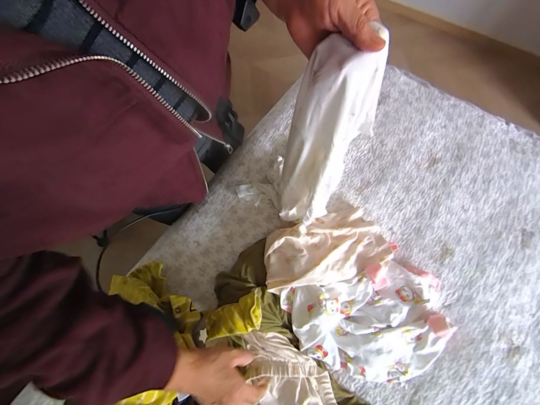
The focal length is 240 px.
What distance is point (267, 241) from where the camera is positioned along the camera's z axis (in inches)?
21.02

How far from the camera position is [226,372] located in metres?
0.343

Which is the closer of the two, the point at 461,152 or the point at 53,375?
the point at 53,375

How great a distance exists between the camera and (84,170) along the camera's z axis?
18.6 cm

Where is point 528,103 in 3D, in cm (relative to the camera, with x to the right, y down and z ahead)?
(152.2, -57.9, 143.1)

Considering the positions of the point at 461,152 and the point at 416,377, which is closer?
the point at 416,377

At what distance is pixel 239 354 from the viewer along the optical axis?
0.374m

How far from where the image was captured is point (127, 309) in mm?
304

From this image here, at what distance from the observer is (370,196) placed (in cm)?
60.7

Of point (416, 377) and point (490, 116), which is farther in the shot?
point (490, 116)

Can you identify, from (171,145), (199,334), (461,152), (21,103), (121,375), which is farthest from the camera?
(461,152)

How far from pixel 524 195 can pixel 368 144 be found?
1.294ft

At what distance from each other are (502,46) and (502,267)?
1770mm

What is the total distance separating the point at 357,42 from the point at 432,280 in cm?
51.3

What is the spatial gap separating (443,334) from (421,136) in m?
0.478

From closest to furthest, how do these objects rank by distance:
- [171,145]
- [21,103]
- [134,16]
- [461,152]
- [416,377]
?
[21,103]
[134,16]
[171,145]
[416,377]
[461,152]

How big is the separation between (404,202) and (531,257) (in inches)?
11.39

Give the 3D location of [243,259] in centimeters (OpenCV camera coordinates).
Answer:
(-5.7, 12.5, 53.0)

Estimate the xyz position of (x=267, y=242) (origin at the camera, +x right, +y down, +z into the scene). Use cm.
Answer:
(-0.5, 8.7, 53.3)

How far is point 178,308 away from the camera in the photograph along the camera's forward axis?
47.3cm

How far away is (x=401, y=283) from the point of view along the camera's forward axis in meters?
0.538

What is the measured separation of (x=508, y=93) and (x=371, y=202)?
1.637 meters

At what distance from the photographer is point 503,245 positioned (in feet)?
1.837
